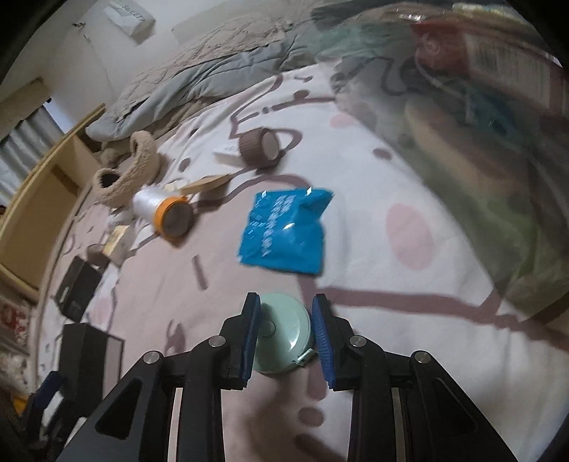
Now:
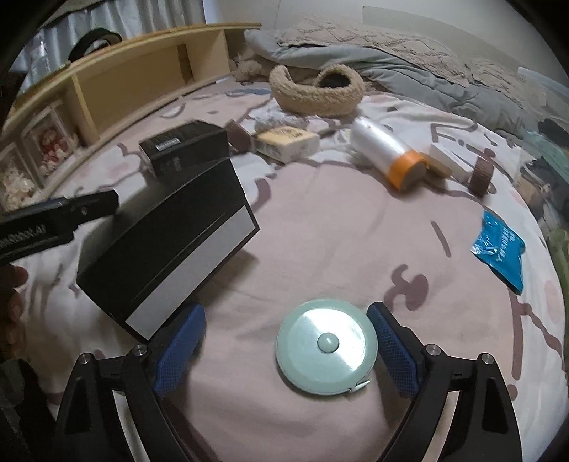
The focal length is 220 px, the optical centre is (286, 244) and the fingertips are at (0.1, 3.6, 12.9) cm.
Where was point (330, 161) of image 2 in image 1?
[142, 242]
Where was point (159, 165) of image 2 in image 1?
[68, 312]
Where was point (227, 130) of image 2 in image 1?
[87, 260]
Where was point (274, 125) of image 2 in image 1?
[112, 230]
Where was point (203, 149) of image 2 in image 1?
[84, 282]
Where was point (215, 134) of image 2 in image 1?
[81, 270]
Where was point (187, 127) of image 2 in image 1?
[70, 270]
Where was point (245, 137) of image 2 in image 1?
[100, 255]
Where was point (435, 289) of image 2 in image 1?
[188, 331]
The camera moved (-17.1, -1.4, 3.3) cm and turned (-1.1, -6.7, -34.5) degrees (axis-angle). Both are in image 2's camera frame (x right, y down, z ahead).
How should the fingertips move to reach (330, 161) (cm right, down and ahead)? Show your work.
In image 1: (142, 242)
Lens distortion: too large to triangulate
Depth by eye ~ 22.4 cm
Right of the camera ~ 4.8 cm
Down from the camera ~ -9.1 cm
From the fingertips = (right, down, depth) - fingertips = (4.8, -9.1, 22.4) - (0.1, 3.6, 12.9) = (4.7, -12.7, 9.5) cm
Between the fingers? no
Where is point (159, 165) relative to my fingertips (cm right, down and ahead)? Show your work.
In image 1: (68, 312)
Lens distortion: too large to triangulate
Depth by eye ~ 20.0 cm
Right of the camera ~ -13.9 cm
Down from the camera ~ -8.7 cm
From the fingertips = (right, down, depth) - fingertips = (-13.9, -8.7, 20.0) - (0.1, 3.6, 12.9) = (-14.0, -12.3, 7.1) cm
Between the fingers? no
